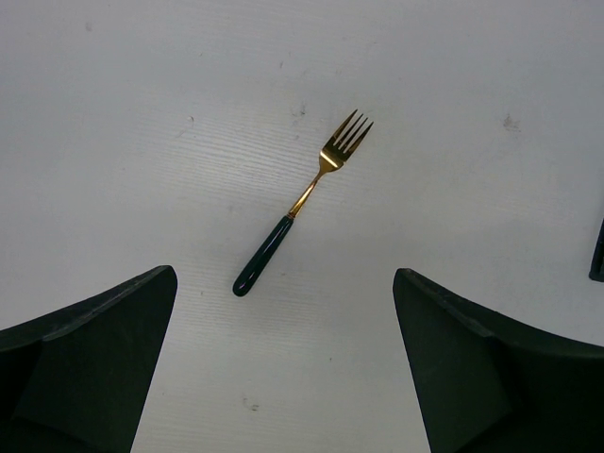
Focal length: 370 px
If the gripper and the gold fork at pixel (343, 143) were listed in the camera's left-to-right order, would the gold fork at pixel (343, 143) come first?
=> no
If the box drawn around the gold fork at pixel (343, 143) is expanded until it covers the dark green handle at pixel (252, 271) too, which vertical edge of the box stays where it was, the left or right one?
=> right
